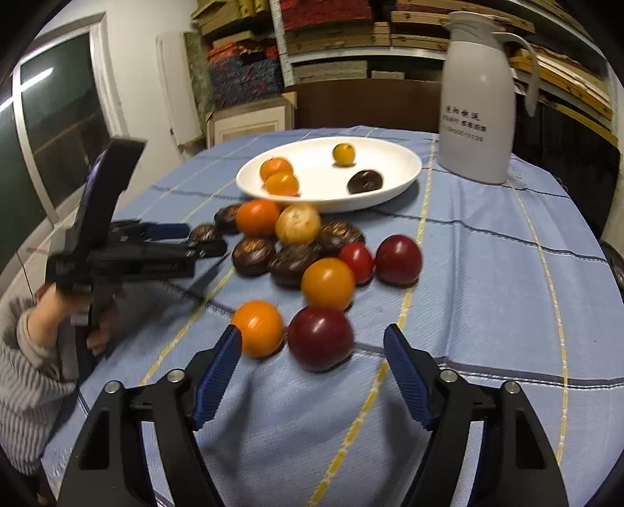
(1) Taking depth into account, what's the distance between the dark red tomato at (321, 337) and the point at (244, 387)? Report lengths in inches.
Solution: About 2.5 in.
(2) Taking depth into account, what's the distance between the point at (147, 283) and the point at (457, 177)? Report lengths in inches.
Solution: About 18.2 in.
(3) Taking depth into account, what's the distance between the point at (206, 360) and the point at (152, 132)? Report lengths in inches.
Solution: About 60.5 in.
